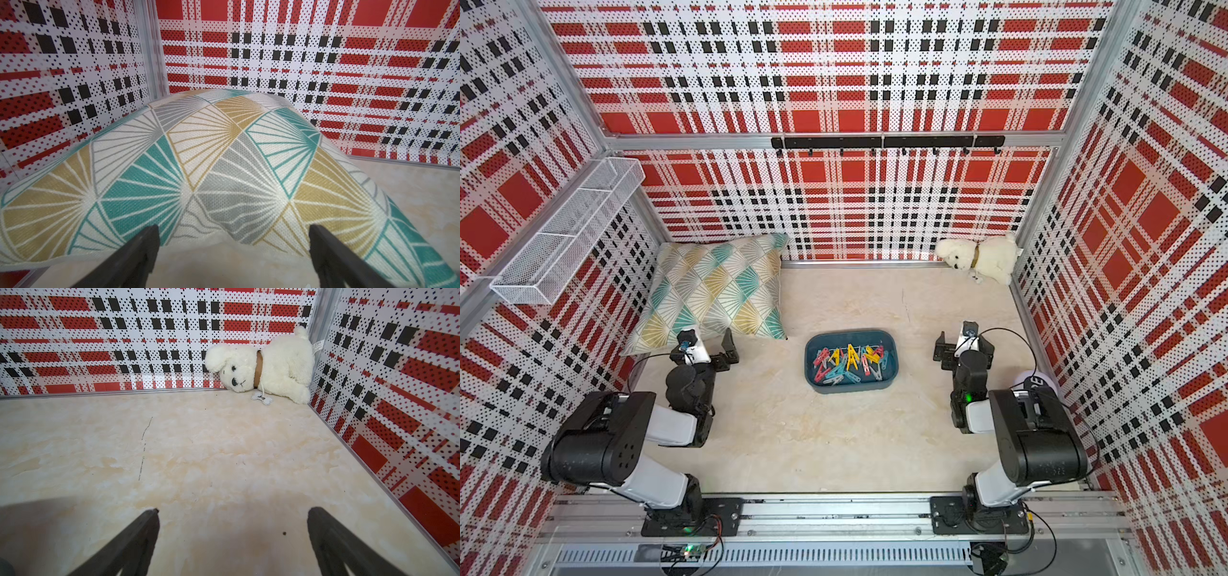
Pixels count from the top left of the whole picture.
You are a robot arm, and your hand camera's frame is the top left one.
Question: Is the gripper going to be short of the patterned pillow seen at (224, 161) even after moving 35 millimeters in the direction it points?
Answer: yes

